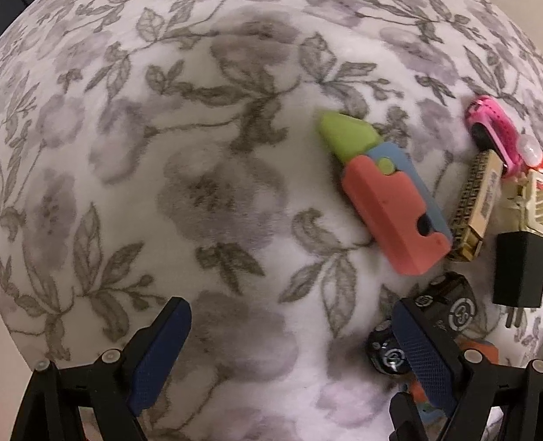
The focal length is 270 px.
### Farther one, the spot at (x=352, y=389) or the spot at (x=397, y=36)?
spot at (x=397, y=36)

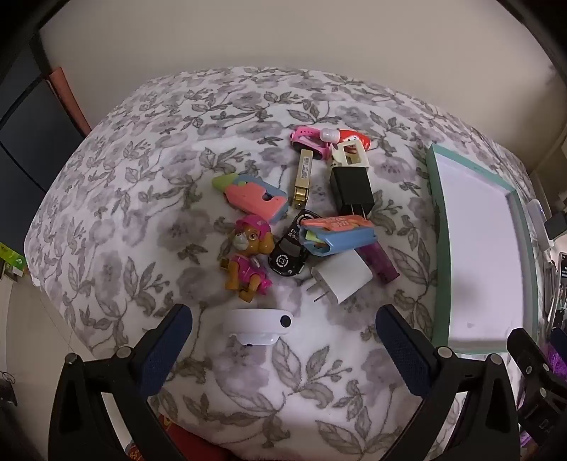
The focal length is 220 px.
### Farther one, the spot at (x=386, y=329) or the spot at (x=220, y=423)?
spot at (x=220, y=423)

